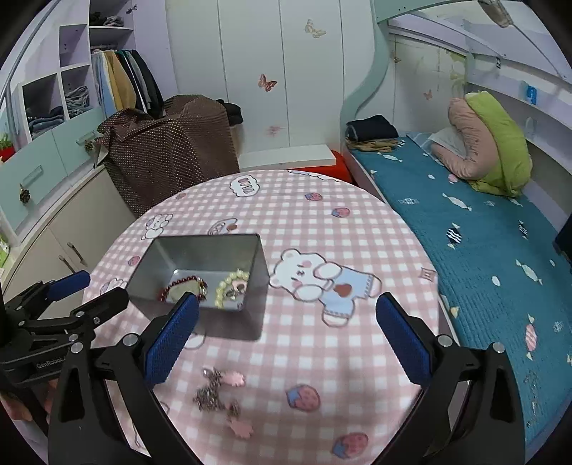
the surface at (346, 161) z-depth: 143 centimeters
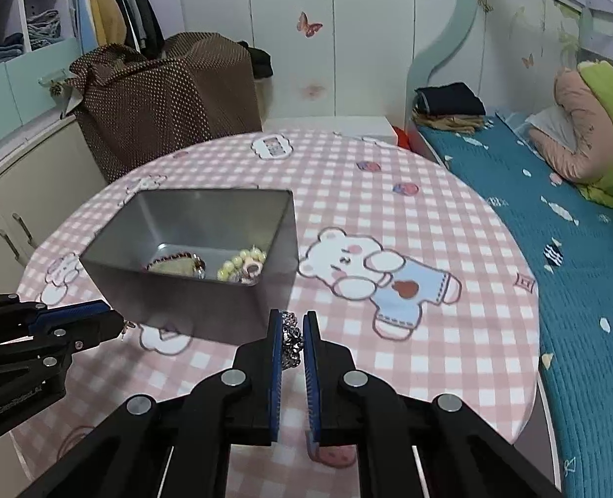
the surface at (533, 131) z-depth: 105 centimeters
